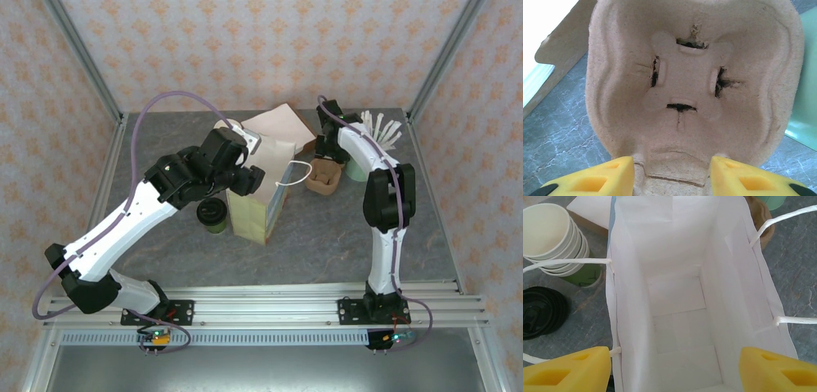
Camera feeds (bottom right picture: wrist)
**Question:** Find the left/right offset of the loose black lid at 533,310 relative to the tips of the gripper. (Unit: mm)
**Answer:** left: 254 millimeters

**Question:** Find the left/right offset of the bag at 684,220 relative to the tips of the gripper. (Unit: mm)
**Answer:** right: 11 millimeters

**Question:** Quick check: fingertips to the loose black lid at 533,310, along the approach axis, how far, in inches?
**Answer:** 9.5 inches

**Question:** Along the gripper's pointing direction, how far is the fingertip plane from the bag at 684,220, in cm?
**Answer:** 17.2 centimeters

